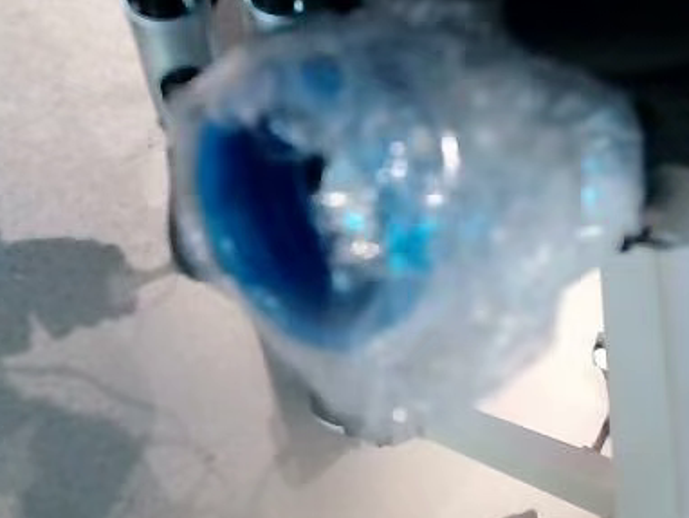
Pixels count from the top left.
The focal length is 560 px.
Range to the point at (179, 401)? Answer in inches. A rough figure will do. It's about 24 in away.
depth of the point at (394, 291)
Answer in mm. Roughly 79 mm from the viewpoint.
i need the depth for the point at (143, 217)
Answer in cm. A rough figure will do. 58 cm, roughly.
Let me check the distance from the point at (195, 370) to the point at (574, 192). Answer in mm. Around 583 mm.
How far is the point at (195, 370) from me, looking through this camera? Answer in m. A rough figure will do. The camera is 0.62 m from the point at (195, 370).
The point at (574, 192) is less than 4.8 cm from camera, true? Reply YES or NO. NO
